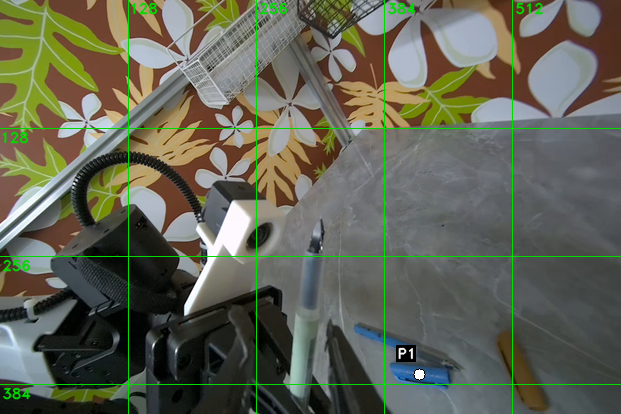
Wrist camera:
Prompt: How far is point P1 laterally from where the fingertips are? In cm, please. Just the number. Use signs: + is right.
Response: +14.2

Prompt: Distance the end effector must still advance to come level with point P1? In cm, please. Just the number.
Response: 8.4

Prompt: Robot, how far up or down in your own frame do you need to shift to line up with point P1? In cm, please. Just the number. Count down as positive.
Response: +17.3

